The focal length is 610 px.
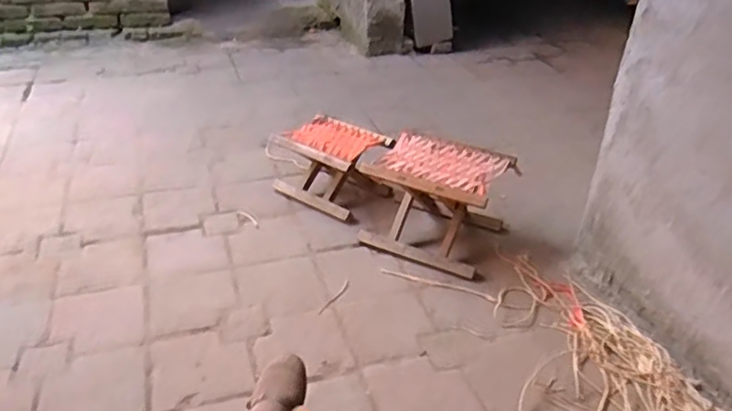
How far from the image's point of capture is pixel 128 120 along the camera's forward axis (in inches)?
89.08

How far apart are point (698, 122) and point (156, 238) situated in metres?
1.311

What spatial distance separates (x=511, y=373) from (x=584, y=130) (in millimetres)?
1590

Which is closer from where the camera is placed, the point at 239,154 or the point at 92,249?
the point at 92,249

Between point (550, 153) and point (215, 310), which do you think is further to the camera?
point (550, 153)

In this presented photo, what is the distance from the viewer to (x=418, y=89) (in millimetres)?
2734

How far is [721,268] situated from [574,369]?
0.346m

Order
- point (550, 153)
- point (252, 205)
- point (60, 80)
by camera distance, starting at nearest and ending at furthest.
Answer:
point (252, 205) < point (550, 153) < point (60, 80)

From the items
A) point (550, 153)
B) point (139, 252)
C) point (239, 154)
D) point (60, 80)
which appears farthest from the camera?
point (60, 80)

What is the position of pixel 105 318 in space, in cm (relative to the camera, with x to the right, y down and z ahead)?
(-58.1, 25.2, 136.5)

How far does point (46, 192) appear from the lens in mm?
1832

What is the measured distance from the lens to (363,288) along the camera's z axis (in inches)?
58.65

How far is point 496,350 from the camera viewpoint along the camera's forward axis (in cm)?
133.3

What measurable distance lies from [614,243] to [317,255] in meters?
0.737

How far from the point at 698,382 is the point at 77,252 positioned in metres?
1.493

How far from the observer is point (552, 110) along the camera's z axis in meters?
2.747

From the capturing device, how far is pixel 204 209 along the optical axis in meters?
1.756

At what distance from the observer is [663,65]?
1217mm

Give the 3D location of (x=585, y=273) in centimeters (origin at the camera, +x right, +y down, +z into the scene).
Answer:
(56.7, 17.6, 158.2)

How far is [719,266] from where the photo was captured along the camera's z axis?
3.870 feet

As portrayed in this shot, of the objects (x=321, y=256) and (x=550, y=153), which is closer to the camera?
(x=321, y=256)

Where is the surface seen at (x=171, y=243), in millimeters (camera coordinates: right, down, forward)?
(-517, 101, 1626)

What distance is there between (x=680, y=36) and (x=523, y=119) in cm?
148.9
